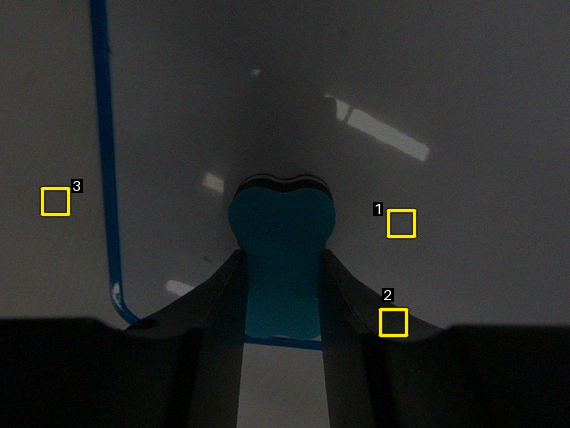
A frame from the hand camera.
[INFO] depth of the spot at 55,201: 15 centimeters
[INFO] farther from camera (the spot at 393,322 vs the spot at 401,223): the spot at 401,223
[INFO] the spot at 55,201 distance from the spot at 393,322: 15 centimeters
